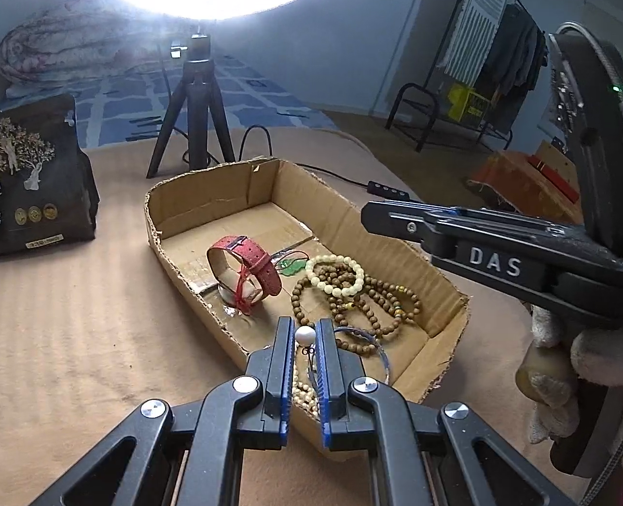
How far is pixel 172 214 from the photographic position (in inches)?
10.24

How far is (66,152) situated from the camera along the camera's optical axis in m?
0.180

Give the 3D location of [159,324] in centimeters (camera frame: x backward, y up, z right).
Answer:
(-20.6, -5.6, -11.8)

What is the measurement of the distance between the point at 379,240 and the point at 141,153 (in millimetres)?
351

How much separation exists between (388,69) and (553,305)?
7.141 feet

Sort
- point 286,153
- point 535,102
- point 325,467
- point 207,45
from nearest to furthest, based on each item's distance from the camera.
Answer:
point 325,467, point 207,45, point 286,153, point 535,102

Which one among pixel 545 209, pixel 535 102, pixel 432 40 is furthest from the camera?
pixel 535 102

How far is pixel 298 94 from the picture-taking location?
163.2cm

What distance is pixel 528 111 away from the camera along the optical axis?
2.222 m

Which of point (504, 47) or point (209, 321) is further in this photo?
point (504, 47)

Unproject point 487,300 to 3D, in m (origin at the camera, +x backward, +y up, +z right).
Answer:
(-0.338, -0.062, 0.231)

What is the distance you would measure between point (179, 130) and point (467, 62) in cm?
191.9

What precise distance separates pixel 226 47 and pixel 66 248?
1441mm

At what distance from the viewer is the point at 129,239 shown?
255 millimetres

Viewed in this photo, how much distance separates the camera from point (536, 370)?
9.3 cm

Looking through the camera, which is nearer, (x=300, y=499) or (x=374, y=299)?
(x=300, y=499)

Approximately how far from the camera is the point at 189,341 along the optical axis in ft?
0.672

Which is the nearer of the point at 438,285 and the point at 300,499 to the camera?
the point at 300,499

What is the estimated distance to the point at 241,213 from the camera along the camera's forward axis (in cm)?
32.2

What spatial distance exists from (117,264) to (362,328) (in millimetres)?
227

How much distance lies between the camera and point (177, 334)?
0.206 metres

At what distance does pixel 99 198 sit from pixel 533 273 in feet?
1.238

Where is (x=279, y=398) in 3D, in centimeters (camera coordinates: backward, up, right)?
(-7.4, -4.0, -0.9)
